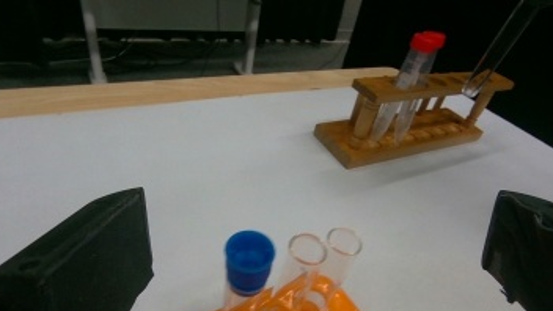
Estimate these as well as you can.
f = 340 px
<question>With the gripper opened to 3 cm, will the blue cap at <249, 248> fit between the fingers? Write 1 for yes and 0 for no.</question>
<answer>1</answer>
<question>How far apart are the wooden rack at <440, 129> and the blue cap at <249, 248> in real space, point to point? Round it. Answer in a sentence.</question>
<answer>A straight line from the wooden rack at <440, 129> to the blue cap at <249, 248> would be 41 cm long.</answer>
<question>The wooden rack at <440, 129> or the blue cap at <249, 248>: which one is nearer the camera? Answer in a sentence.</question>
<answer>When the wooden rack at <440, 129> and the blue cap at <249, 248> are compared by distance to the camera, the closer is the blue cap.</answer>
